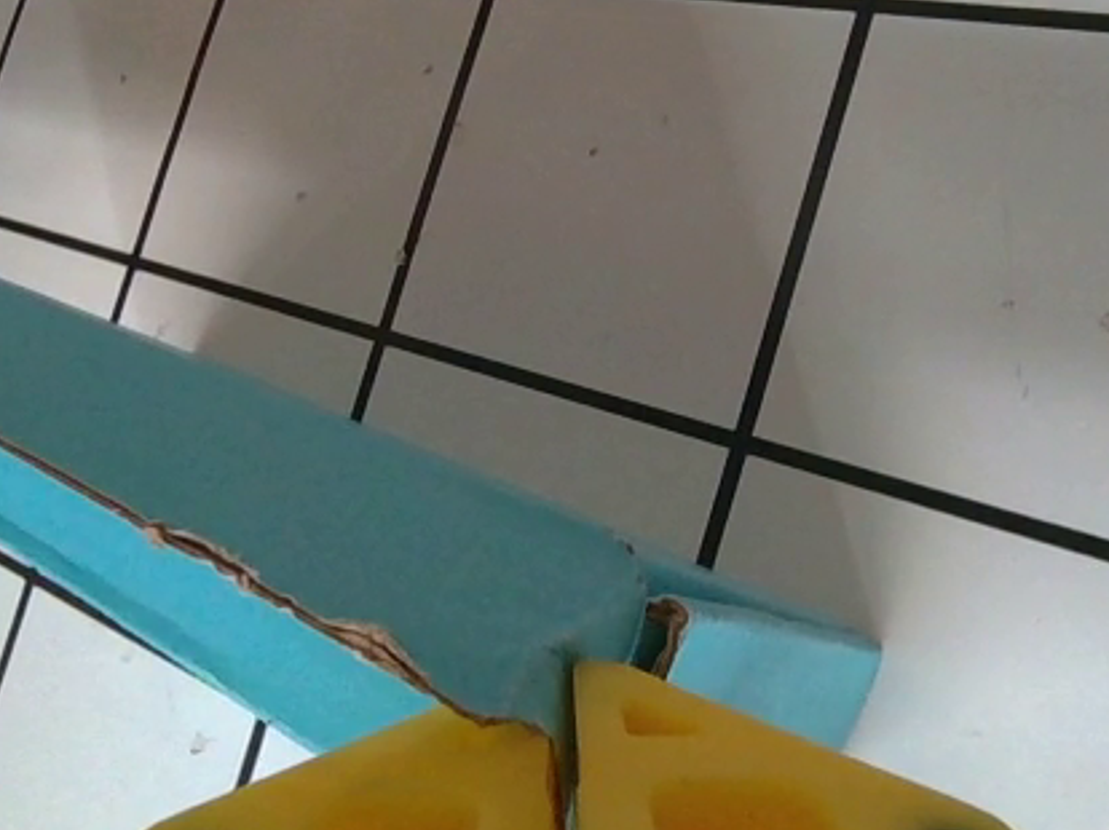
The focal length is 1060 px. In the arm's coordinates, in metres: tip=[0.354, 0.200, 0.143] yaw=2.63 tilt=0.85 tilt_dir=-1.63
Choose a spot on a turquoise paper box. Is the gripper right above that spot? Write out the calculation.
Turquoise paper box: pixel (333, 571)
Going straight down, the gripper lands at: (836, 680)
Offset right in the picture ≈ -0.017 m
Offset up in the picture ≈ 0.014 m
Picture right, in the arm's axes = (cos(yaw), sin(yaw)) = (cos(2.63), sin(2.63)) = (-0.872, 0.490)
Picture up, in the arm's axes = (-sin(yaw), cos(yaw)) = (-0.490, -0.872)
Move = offset right · picture right + offset up · picture up = -0.017 · (-0.872, 0.490) + 0.014 · (-0.490, -0.872) = (0.008, -0.021) m
Target = tip + move = (0.354, 0.200) + (0.008, -0.021) = (0.362, 0.179) m
Length of the move = √(0.008² + (-0.021)²) = 0.022 m
Lined up (within 0.02 m)? 0.022 ≥ 0.02, so no
